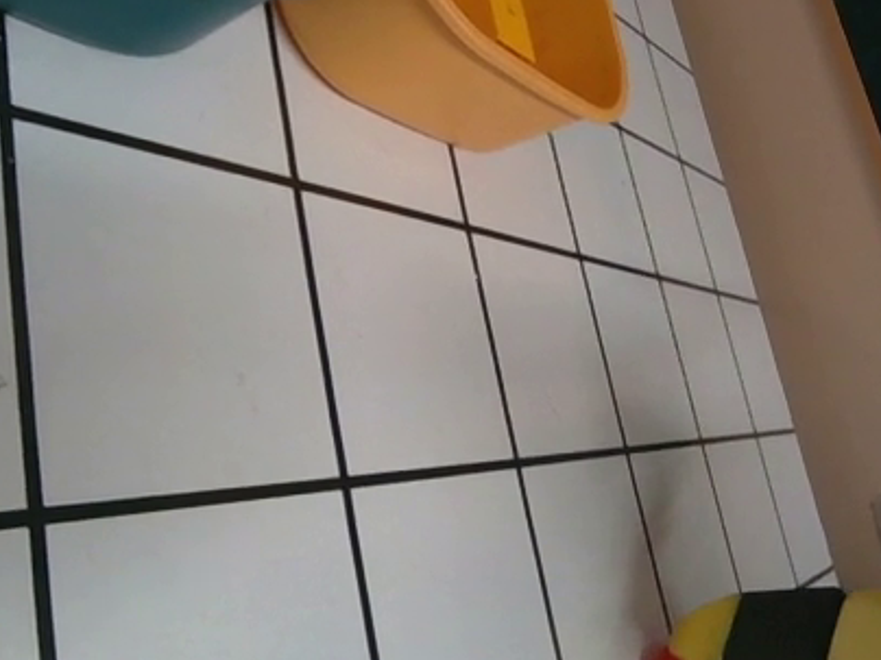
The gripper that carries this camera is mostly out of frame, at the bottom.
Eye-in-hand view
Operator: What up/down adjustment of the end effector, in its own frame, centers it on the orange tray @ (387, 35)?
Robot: 2.9 cm up
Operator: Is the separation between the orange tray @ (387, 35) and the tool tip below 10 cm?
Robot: no
